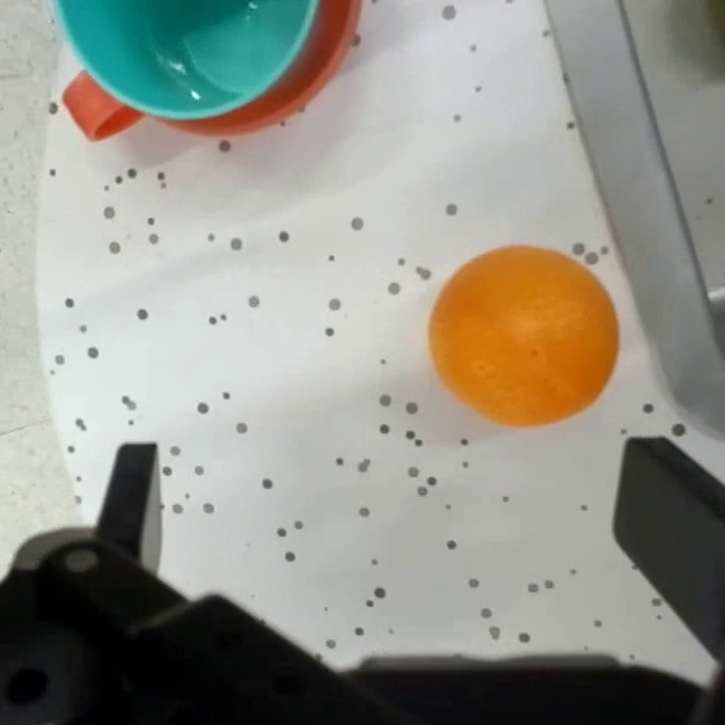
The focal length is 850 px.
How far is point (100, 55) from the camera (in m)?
0.163
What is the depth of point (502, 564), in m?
0.241
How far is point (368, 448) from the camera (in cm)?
24.1
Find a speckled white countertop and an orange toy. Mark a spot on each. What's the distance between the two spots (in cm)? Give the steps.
Speckled white countertop: pixel (262, 365), depth ~ 24.1 cm
Orange toy: pixel (524, 335), depth ~ 18.3 cm
Offset across the image ~ 5.6 cm
Depth offset = 24.1 - 18.3 = 5.8 cm
Total distance = sqrt(offset across the image**2 + depth offset**2) = sqrt(5.6**2 + 5.8**2) = 8.1 cm
